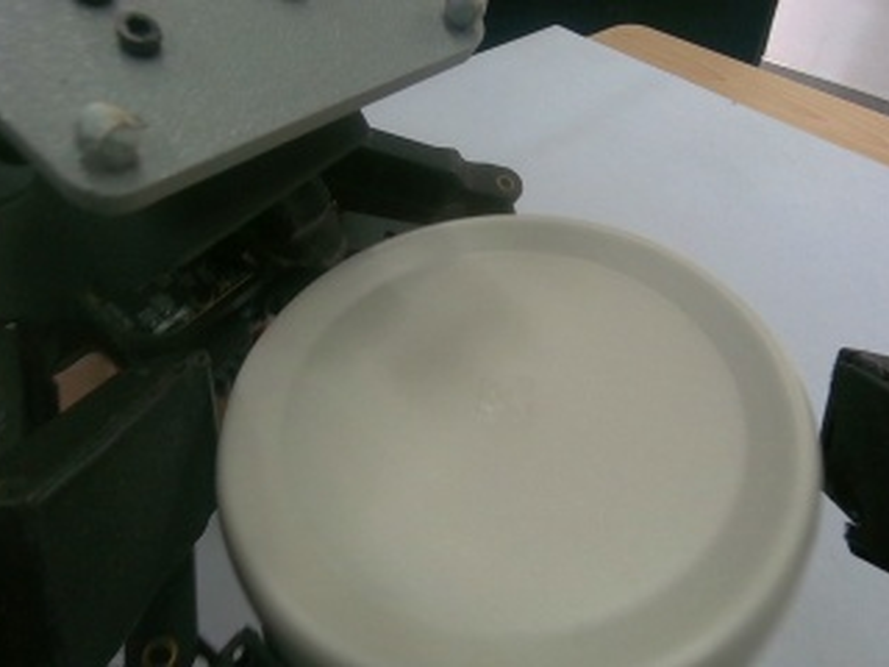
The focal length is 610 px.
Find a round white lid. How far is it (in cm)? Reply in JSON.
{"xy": [576, 346], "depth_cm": 9.0}
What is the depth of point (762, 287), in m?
0.311
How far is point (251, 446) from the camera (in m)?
0.082
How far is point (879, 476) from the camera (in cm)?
7.9
